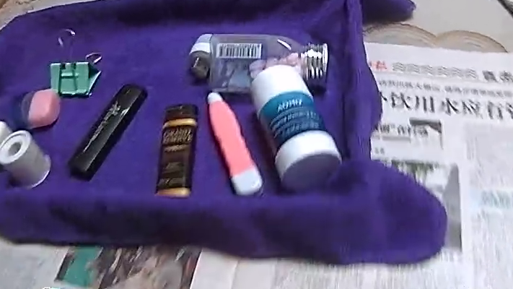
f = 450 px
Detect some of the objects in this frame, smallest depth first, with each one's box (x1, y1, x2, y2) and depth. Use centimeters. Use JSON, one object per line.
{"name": "white bottle", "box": [251, 65, 341, 191], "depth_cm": 23.5}
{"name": "pink eraser", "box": [208, 92, 263, 195], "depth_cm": 25.8}
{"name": "black marker", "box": [69, 85, 146, 180], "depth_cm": 28.9}
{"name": "clear plastic bottle", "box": [189, 34, 328, 94], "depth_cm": 29.3}
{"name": "pink eraser", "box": [21, 90, 61, 129], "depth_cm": 31.2}
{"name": "green binder clip", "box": [49, 60, 100, 97], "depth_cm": 33.5}

